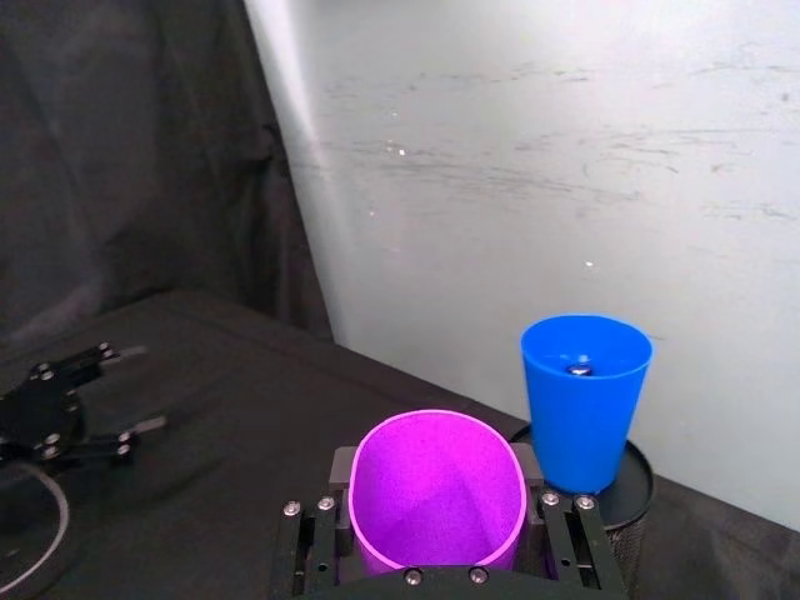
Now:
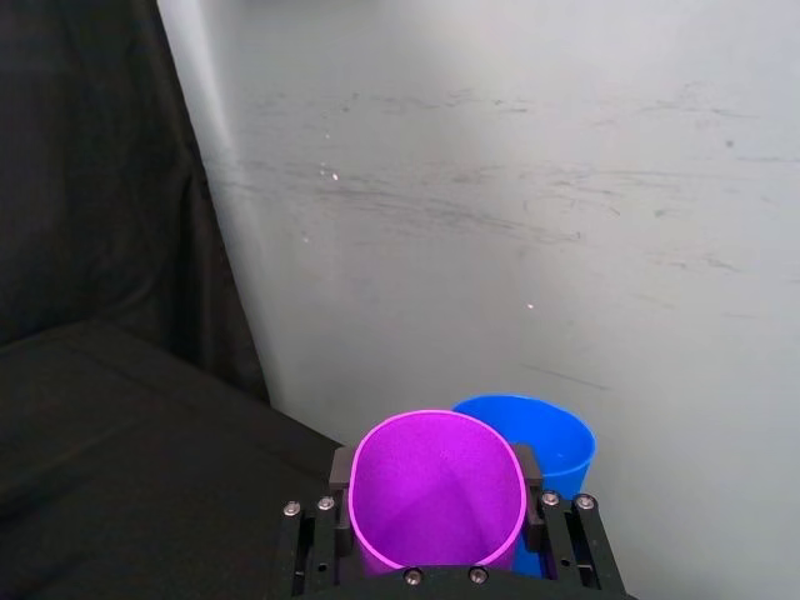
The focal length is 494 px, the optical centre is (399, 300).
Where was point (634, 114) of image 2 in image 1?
[691, 76]
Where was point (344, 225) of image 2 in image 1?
[410, 197]
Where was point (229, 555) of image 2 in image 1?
hidden
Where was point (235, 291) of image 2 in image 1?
[307, 263]
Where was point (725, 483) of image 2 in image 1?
[781, 425]
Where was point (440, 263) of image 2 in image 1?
[502, 227]
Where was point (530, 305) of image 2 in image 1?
[589, 263]
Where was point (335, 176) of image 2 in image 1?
[402, 152]
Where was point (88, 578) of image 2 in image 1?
[229, 474]
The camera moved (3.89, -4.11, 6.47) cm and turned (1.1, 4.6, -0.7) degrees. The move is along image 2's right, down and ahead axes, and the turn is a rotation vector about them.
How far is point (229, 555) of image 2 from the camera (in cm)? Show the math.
Same point in image 1: hidden, so can't triangulate
Estimated depth ≈ 36.5 cm
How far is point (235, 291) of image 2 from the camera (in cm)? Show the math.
Same point in image 1: (307, 263)
Lens distortion: small
Corrected for the turn = (307, 263) rotated by (-1.1, -4.6, 0.7) degrees = (266, 271)
Parallax in x = 266 - 235 = 31 px
Pixels from centre = 266 - 399 = -133 px
Depth = (focal length · move right - pixels from centre · move ahead) / parallax = (494 · 3.89 - (-133) · 6.47) / 31 = (1921.66 - (-860.51)) / 31 = 2782.17 / 31 = 89.7 cm
